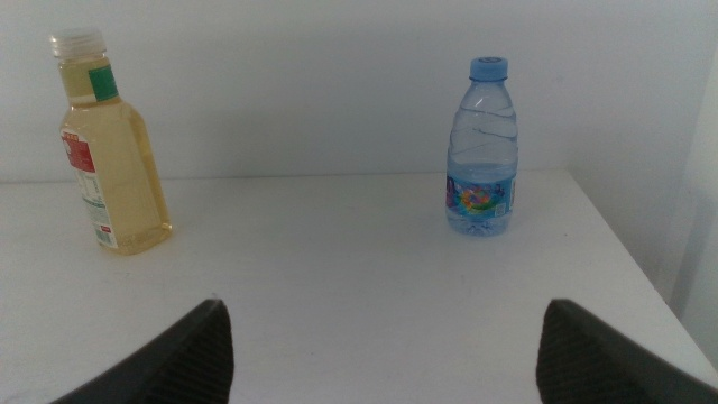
Measured in 3D, the distance from pixel [384, 313] to pixel [427, 113] is 0.29 m.
Weighing pixel [567, 369] against pixel [611, 28] for camera distance, the nearer is pixel [567, 369].
The camera's distance to pixel [427, 113] comes out to 0.61 m.
From where the picture was taken, pixel [297, 309] is about 0.41 m away.
The actual distance between pixel [26, 356] and pixel [567, 369] is close to 0.40 m.
Pixel [655, 300] is at a depth of 0.40 m.
Measured from the camera, pixel [26, 356] is 0.38 m away.
